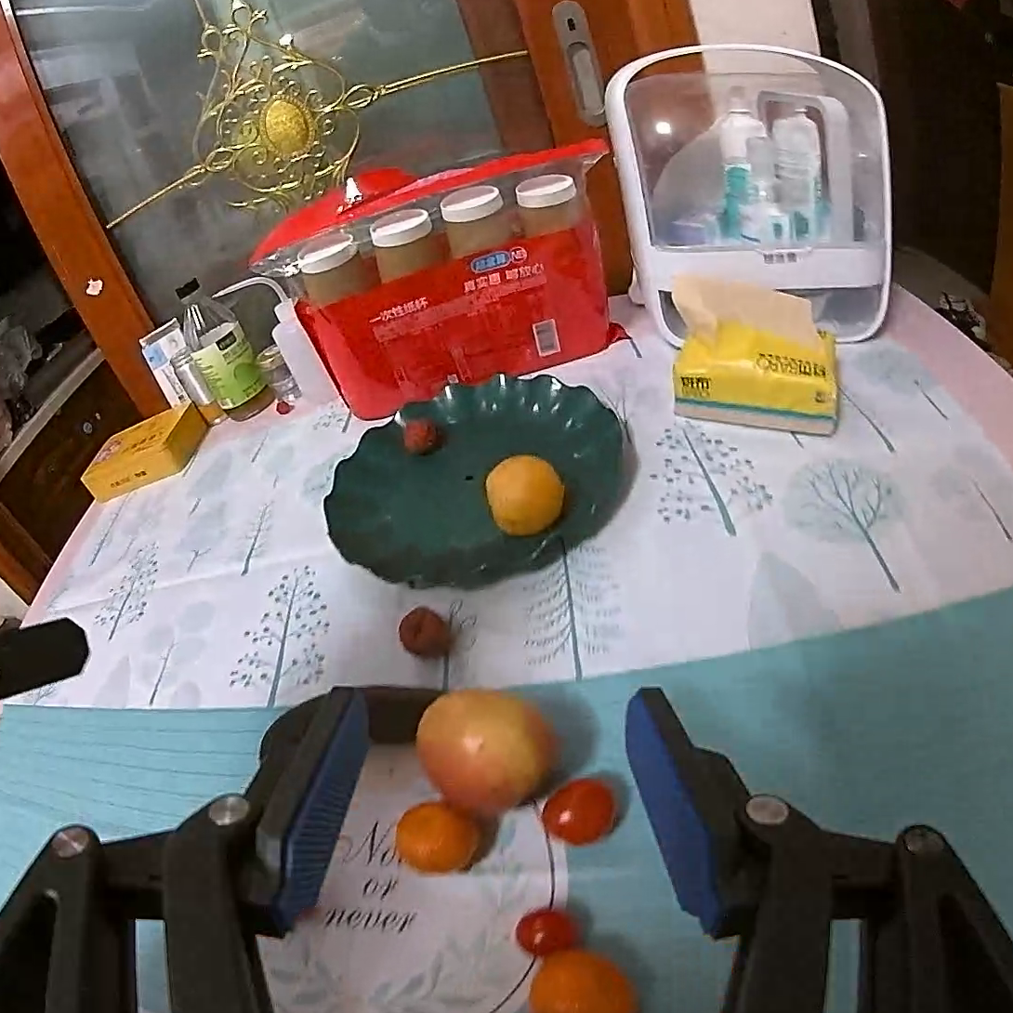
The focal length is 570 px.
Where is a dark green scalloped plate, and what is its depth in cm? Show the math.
Location: (408, 517)
Endpoints: (328, 532), (623, 433)
Span in pixels = sqrt((623 - 328)^2 + (532 - 433)^2) = 311 px
Real span: about 23.8 cm
Depth = focal length * real span / span in pixels = 570 * 23.8 / 311 = 43.6 cm
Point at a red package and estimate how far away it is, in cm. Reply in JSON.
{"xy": [527, 303], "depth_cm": 48.8}
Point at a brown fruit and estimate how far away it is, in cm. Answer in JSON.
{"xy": [424, 630], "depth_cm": 33.6}
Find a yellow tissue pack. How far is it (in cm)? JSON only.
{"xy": [754, 361], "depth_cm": 38.5}
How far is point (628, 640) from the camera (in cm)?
32.3
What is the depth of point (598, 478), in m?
0.395
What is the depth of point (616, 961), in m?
0.206
